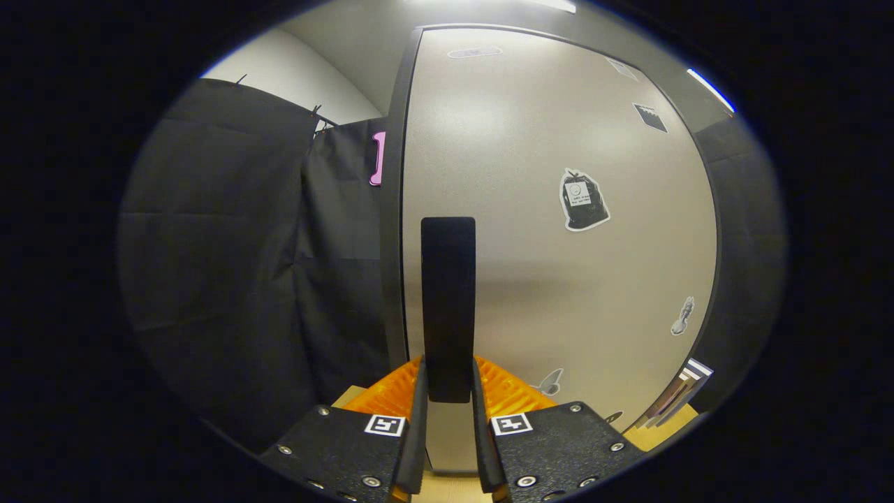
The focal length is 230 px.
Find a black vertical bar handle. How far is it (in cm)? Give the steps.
Location: (448, 231)
Endpoints: (422, 310), (473, 310)
Span in the image = 473 - 422 = 51 px
True span ≈ 2.7 cm
Distance from the camera = focal length · true span / span in the image = 230 · 2.7 / 51 = 12.2 cm
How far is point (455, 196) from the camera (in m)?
0.16
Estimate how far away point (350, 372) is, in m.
0.77
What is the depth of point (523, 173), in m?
0.15
